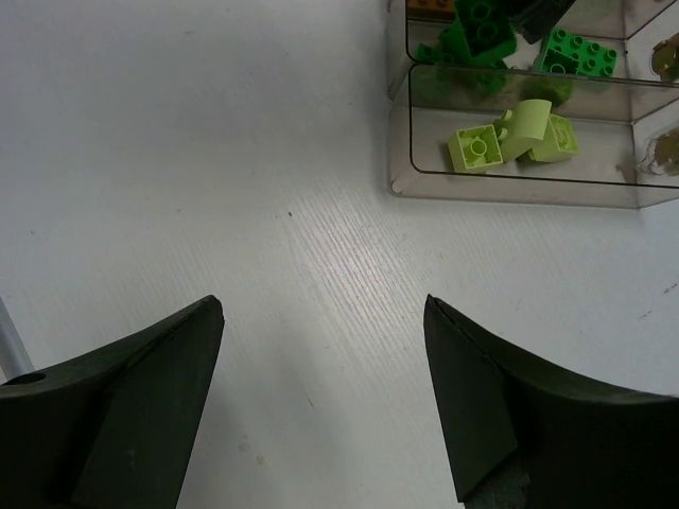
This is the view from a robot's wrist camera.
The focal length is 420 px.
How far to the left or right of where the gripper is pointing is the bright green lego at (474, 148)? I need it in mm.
right: 112 mm
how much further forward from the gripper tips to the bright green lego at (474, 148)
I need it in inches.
about 7.7 in
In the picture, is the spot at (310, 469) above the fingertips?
no
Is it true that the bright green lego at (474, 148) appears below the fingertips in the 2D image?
no
